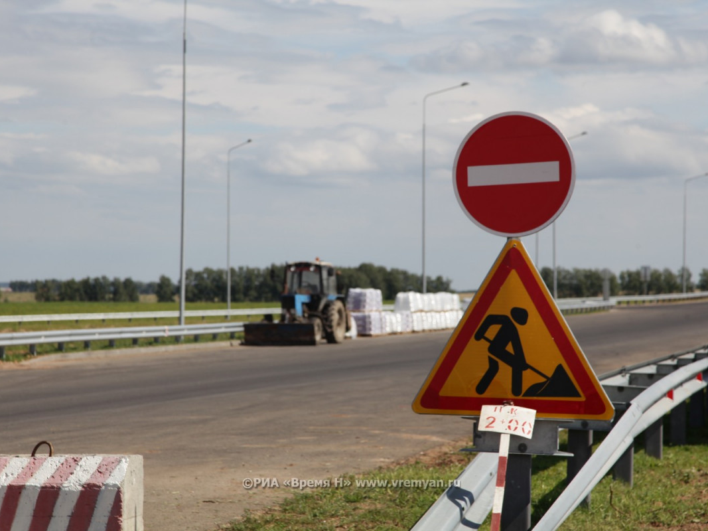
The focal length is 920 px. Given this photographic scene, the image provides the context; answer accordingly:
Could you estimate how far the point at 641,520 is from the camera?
6151 mm

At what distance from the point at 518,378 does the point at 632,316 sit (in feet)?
151

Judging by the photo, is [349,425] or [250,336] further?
[250,336]

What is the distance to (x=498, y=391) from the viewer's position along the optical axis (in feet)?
12.9

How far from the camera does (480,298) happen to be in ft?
13.2

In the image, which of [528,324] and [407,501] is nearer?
[528,324]

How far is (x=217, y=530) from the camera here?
6.08 metres

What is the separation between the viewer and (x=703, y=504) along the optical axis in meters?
6.56

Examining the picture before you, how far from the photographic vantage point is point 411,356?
23.4 m

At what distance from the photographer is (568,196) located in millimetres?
4054

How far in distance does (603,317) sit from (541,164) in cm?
4474

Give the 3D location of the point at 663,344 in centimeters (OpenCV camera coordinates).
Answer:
(937, 240, 2769)

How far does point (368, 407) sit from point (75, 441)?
4.69 metres

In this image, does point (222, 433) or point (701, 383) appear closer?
point (701, 383)

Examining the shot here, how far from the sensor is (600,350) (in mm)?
25390

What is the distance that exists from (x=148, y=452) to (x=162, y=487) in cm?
184

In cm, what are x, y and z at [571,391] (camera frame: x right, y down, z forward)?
(92, 53, 388)

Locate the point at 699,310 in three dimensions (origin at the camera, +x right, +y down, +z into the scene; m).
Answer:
(18.99, 2.50, 50.38)

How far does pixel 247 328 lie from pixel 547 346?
2477 centimetres

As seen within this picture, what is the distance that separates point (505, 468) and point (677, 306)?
5728cm

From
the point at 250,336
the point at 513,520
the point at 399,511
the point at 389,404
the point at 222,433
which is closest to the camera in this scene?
the point at 513,520

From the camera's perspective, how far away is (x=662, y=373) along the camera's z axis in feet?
28.3

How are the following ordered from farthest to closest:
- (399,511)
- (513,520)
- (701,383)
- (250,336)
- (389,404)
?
(250,336)
(389,404)
(701,383)
(399,511)
(513,520)
